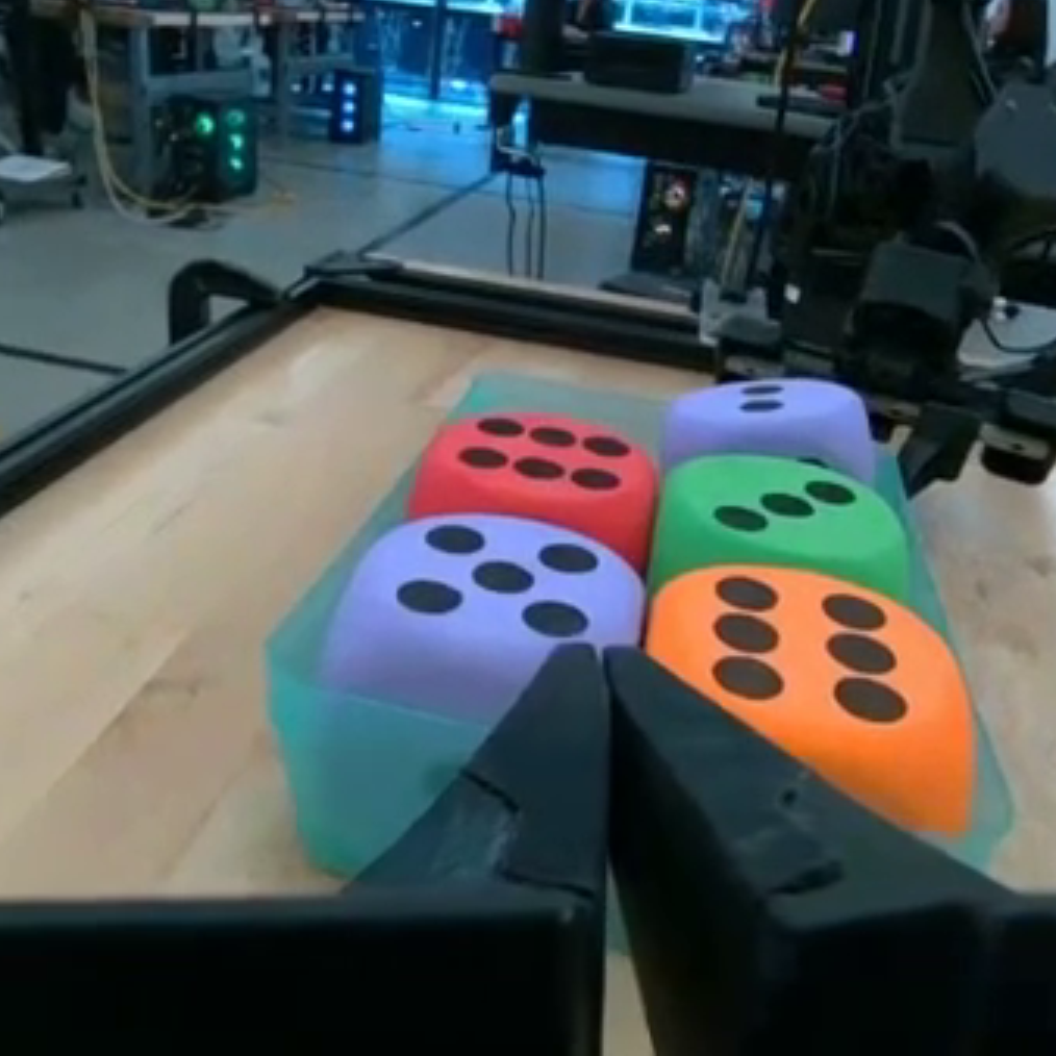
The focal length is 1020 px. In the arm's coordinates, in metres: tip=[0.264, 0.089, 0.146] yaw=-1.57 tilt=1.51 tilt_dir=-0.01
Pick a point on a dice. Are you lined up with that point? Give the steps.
Dice: at (810, 667)
Spot straight below the gripper: below the picture
Gap right in the picture ≈ 0.073 m
Gap up in the picture ≈ 0.123 m
Picture right, in the arm's axes = (cos(yaw), sin(yaw)) = (cos(-1.57), sin(-1.57)) = (0.001, -1.000)
Picture up, in the arm's axes = (-sin(yaw), cos(yaw)) = (1.000, 0.001)
Move = gap right × picture right + gap up × picture up = 0.073 × (0.001, -1.000) + 0.123 × (1.000, 0.001) = (0.123, -0.073) m
New position = tip + move = (0.264, 0.089) + (0.123, -0.073) = (0.387, 0.016) m
Distance to move = √(0.123² + (-0.073)²) = 0.143 m
Lined up (within 0.02 m)? 0.143 ≥ 0.02, so no
